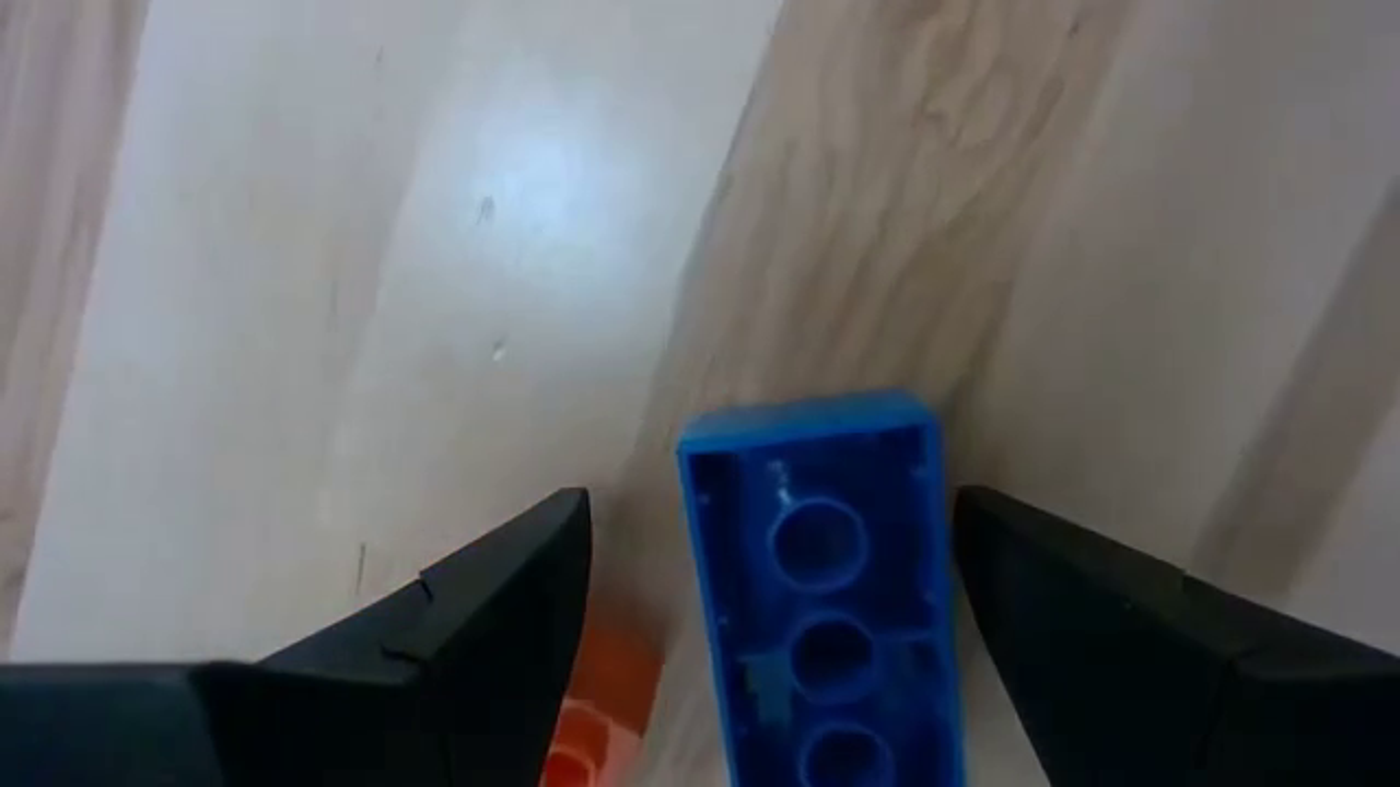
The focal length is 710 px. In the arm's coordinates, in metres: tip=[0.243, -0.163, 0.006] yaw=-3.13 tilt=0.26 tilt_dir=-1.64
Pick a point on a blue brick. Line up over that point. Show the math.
Blue brick: pixel (821, 635)
Spot straight below the gripper: (771, 523)
Gap right in the image ≈ 0.005 m
Gap up in the image ≈ -0.012 m
Image right, in the arm's axes = (cos(yaw), sin(yaw)) = (cos(-3.13), sin(-3.13)) = (-1.000, -0.012)
Image up, in the arm's axes = (-sin(yaw), cos(yaw)) = (0.012, -1.000)
Move = gap right × image right + gap up × image up = 0.005 × (-1.000, -0.012) + (-0.012) × (0.012, -1.000) = (-0.005, 0.012) m
Target = tip + move = (0.243, -0.163) + (-0.005, 0.012) = (0.238, -0.151) m
Distance to move = √((-0.005)² + 0.012²) = 0.013 m
Already lined up (within 0.02 m)? 0.013 < 0.02, so yes
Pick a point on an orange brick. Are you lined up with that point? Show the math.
Orange brick: pixel (596, 733)
Spot straight below the gripper: (771, 523)
Gap right in the image ≈ -0.027 m
Gap up in the image ≈ -0.031 m
Image right, in the arm's axes = (cos(yaw), sin(yaw)) = (cos(-3.13), sin(-3.13)) = (-1.000, -0.012)
Image up, in the arm's axes = (-sin(yaw), cos(yaw)) = (0.012, -1.000)
Move = gap right × image right + gap up × image up = -0.027 × (-1.000, -0.012) + (-0.031) × (0.012, -1.000) = (0.027, 0.031) m
Target = tip + move = (0.243, -0.163) + (0.027, 0.031) = (0.270, -0.132) m
Distance to move = √(0.027² + 0.031²) = 0.041 m
Lined up (within 0.02 m)? 0.041 ≥ 0.02, so no
